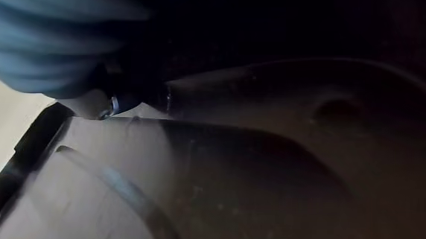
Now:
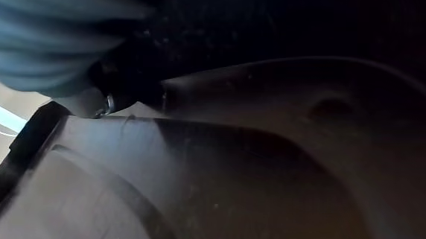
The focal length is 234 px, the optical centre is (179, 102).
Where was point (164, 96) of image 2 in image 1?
moved
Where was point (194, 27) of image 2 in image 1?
moved
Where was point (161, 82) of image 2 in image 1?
moved
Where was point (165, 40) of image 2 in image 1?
moved
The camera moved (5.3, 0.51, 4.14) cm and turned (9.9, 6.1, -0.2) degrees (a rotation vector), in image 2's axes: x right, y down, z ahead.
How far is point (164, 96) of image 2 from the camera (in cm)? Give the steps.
In image 1: it moved, so can't triangulate
Depth ≈ 11.6 cm
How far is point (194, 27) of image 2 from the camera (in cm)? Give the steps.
In image 1: it moved, so can't triangulate
Depth ≈ 9.9 cm
